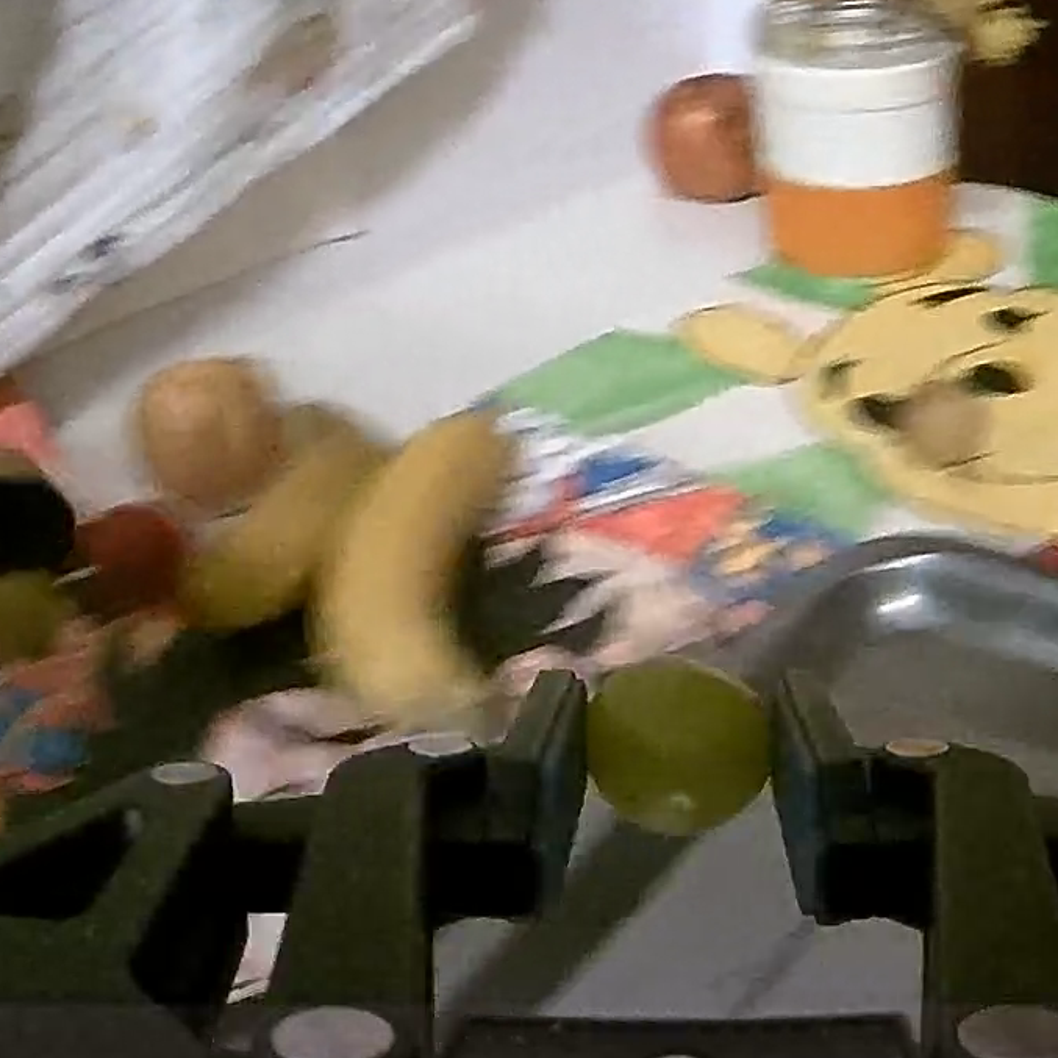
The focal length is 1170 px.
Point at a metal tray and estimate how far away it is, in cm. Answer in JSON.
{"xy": [963, 643], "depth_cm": 28.1}
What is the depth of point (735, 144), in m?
0.538
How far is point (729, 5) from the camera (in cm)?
58.8
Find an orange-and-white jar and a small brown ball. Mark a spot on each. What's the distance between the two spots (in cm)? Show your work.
Orange-and-white jar: at (850, 78), depth ≈ 42.5 cm
Small brown ball: at (704, 121), depth ≈ 53.2 cm
Difference across the image ≈ 5.4 cm
Depth difference = 53.2 − 42.5 = 10.7 cm
Distance = √(difference across the image² + depth difference²) = √(5.4² + 10.7²) = 12.0 cm
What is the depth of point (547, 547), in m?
0.339
